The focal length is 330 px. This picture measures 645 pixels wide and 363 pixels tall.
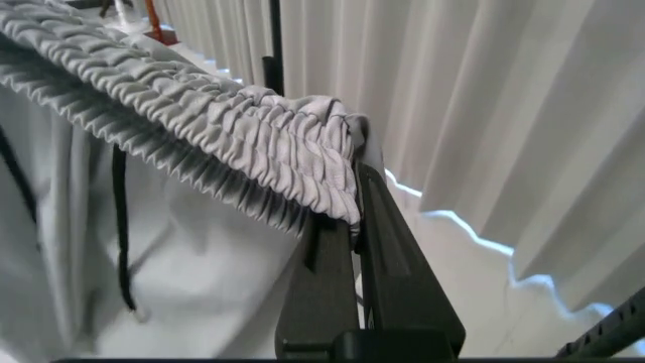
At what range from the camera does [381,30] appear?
3.967 feet

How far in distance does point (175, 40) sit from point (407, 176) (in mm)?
2424

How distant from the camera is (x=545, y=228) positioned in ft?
3.335

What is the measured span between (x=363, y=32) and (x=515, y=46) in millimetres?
550

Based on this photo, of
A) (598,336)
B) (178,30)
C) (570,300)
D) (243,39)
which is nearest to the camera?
(598,336)

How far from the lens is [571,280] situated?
3.350 ft

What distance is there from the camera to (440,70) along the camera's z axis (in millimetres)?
1108

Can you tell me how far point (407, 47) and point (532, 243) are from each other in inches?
31.66

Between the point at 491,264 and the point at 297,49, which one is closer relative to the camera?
the point at 491,264

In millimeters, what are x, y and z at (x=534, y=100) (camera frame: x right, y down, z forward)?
(620, -229, 921)

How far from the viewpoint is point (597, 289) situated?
3.133 ft

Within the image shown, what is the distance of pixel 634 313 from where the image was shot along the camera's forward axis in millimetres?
382

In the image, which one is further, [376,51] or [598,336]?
[376,51]

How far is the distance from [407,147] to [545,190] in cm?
52.4

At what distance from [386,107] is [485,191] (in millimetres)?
516

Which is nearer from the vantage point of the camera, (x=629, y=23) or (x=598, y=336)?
(x=598, y=336)

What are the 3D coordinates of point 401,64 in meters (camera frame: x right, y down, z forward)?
(0.315, -0.442, 1.231)

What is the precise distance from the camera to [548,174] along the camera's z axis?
3.220 ft

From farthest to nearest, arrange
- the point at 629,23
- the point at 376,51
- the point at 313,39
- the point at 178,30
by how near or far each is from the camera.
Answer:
the point at 178,30, the point at 313,39, the point at 376,51, the point at 629,23

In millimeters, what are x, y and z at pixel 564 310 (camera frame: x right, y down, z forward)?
(811, 427, 1052)

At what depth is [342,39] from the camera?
137.8cm

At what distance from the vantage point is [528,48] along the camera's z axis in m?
0.884

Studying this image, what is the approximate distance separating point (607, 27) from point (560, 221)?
521mm
